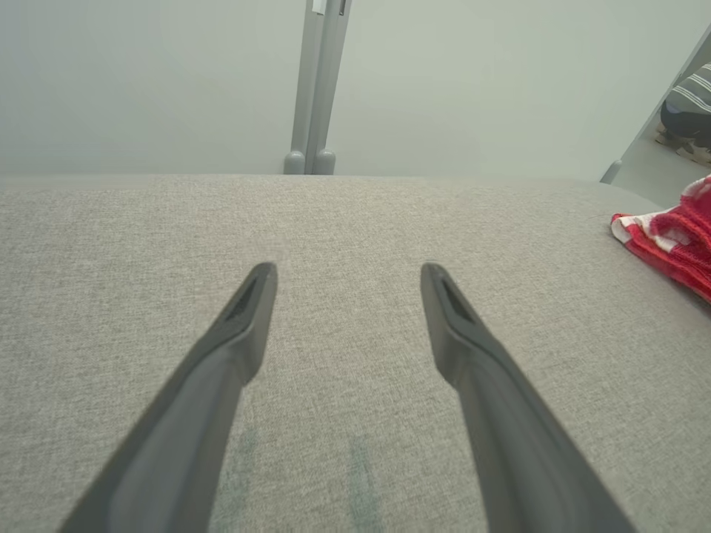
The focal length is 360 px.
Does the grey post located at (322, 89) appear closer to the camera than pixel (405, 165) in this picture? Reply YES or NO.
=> YES
